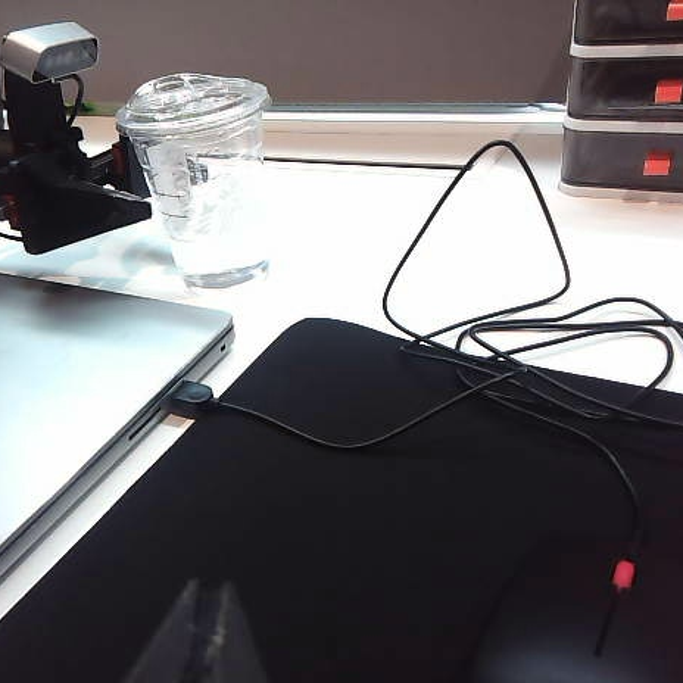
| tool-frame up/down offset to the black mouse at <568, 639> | down 8.6 centimeters |
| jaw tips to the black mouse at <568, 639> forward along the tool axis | 5.8 centimeters |
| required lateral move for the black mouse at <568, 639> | right |
